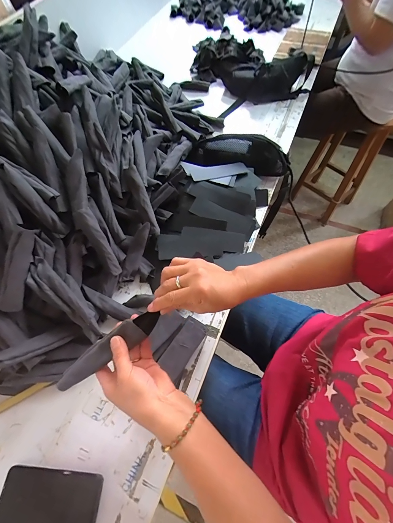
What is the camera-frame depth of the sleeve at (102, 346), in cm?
35.2
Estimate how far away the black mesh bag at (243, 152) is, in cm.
70.3
